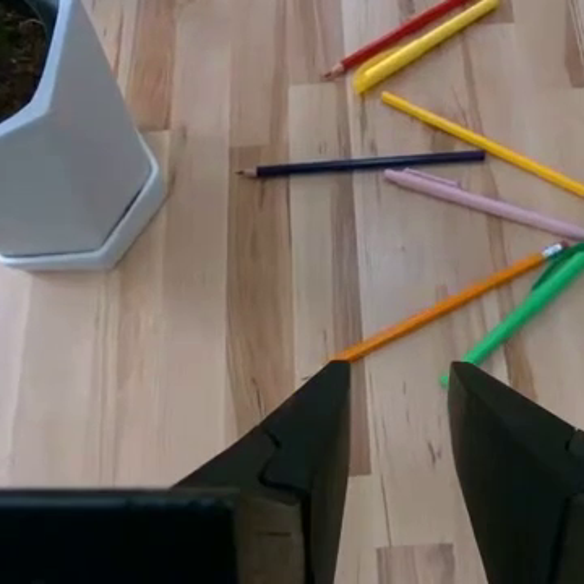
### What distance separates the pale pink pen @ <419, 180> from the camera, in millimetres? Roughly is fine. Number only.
365

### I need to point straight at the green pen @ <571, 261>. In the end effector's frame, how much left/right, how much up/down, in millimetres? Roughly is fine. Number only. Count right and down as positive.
125, 39

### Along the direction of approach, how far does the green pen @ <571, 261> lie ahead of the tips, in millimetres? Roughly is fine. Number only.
229

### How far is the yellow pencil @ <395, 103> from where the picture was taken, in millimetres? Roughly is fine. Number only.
385

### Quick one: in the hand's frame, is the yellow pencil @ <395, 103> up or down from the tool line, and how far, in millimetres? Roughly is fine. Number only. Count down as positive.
-58

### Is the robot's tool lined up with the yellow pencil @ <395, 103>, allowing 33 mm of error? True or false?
False

